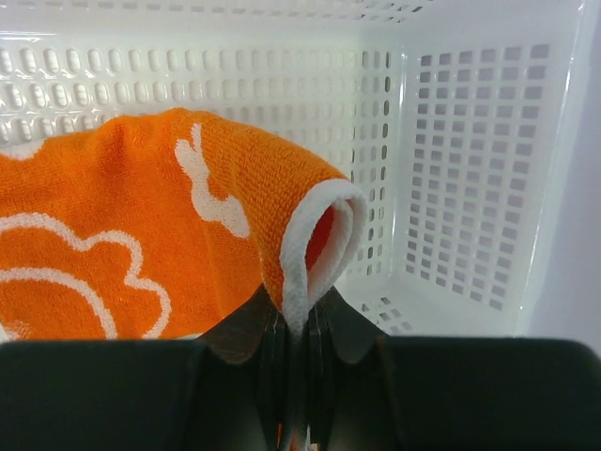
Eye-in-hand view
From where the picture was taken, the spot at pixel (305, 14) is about 21.6 cm away.
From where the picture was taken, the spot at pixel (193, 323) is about 21.7 cm away.
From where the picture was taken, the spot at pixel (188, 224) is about 19.8 cm away.
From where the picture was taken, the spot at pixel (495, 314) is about 24.3 cm away.
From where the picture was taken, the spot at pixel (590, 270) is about 20.3 cm away.
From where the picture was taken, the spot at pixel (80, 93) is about 18.3 cm away.
